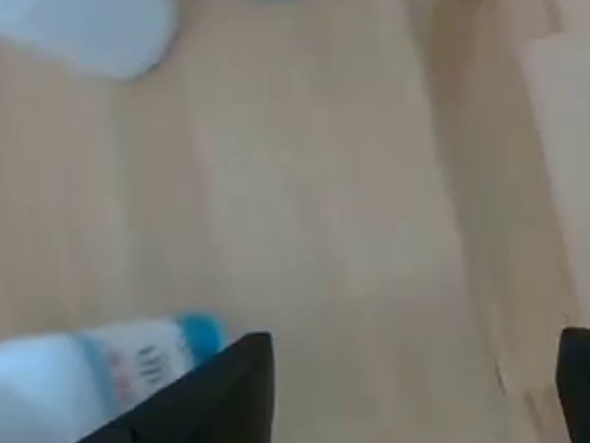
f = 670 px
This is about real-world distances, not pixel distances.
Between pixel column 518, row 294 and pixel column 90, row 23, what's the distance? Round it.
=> Best guess: 8 inches.
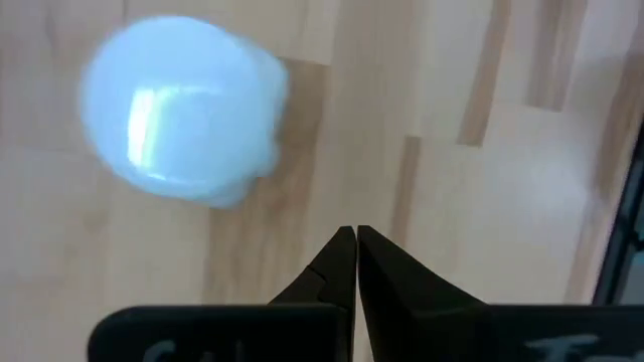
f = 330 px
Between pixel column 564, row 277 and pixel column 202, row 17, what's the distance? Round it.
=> Best guess: 10 inches.
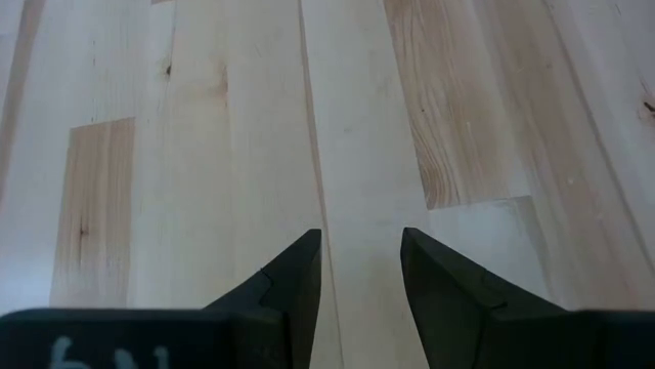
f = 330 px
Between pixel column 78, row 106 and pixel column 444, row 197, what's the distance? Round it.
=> Best guess: 8 inches.
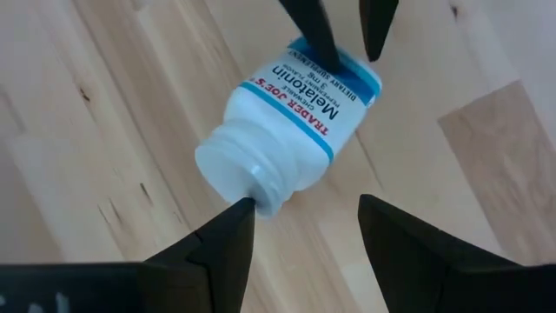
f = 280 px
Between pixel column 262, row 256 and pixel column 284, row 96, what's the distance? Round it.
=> Best guess: 4 inches.
